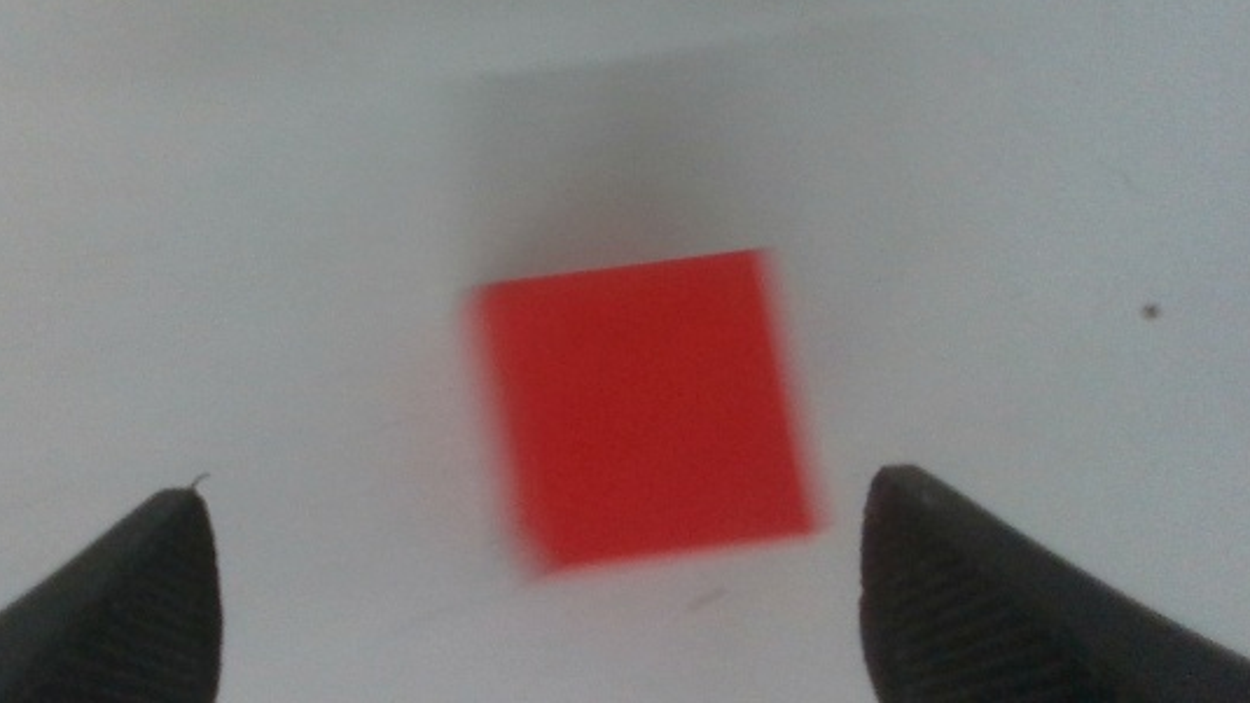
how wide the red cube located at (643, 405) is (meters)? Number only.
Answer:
0.052
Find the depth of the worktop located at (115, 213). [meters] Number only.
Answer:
0.223
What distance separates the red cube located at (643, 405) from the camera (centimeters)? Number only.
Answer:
18.6
